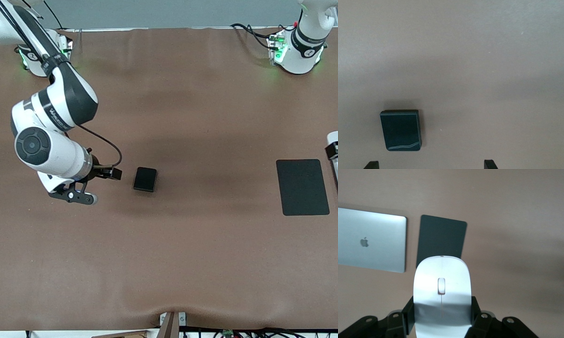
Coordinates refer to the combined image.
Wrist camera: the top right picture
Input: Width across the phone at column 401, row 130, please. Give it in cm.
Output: 7.2 cm
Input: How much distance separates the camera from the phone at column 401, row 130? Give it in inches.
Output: 13.2 in
